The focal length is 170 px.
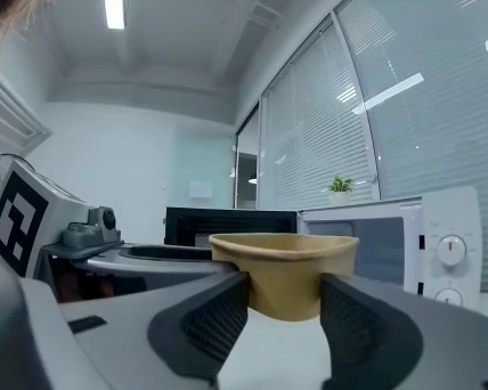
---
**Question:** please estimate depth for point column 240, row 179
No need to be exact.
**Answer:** 8 ft

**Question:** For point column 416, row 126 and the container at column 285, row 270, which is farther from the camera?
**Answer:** Point column 416, row 126

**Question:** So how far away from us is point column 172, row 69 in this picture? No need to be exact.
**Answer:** 8 ft

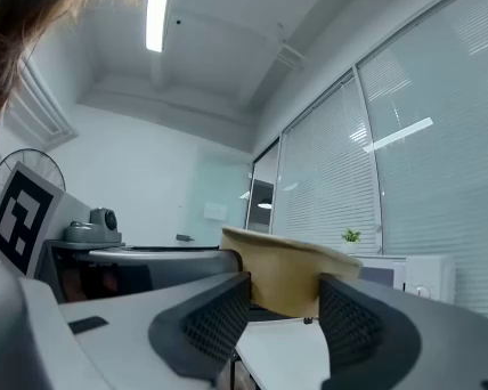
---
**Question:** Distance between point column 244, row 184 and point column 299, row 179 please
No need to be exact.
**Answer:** 4 ft

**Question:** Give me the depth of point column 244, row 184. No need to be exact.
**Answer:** 9 ft

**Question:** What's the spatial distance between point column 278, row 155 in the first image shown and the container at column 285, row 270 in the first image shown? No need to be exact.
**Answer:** 4 ft

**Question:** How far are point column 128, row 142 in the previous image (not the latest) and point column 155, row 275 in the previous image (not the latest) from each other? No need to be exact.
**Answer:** 9 ft

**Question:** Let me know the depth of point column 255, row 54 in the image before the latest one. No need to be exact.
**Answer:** 7 ft

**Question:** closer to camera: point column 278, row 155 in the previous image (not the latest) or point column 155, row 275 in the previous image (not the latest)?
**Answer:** Point column 155, row 275 in the previous image (not the latest)

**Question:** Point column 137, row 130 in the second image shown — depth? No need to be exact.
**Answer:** 8 ft

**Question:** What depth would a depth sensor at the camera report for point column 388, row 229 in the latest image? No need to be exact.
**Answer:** 2 ft

